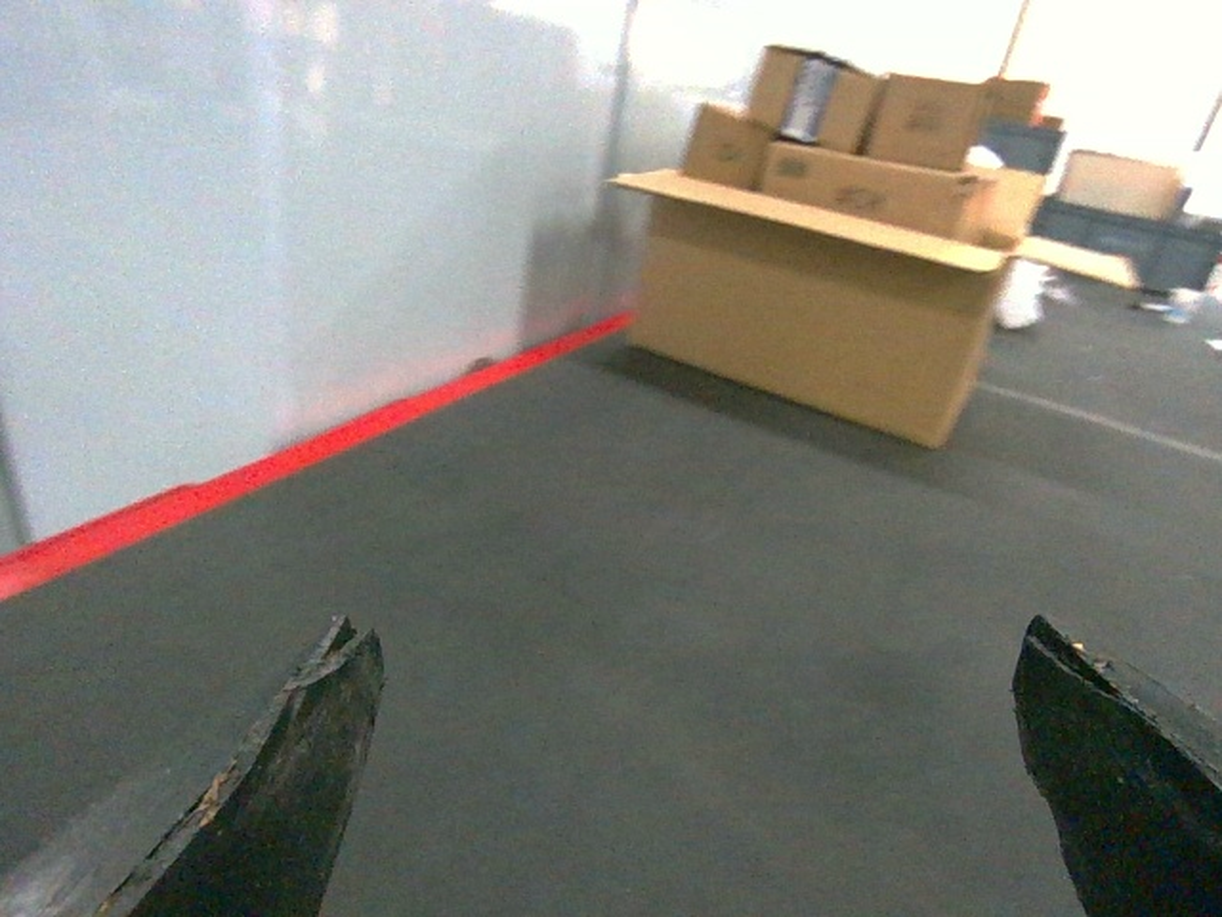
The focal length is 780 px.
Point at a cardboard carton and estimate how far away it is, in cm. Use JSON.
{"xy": [927, 125], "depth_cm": 94.7}
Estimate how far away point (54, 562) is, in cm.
55.8
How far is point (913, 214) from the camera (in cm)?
92.7
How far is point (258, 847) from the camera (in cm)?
7.1
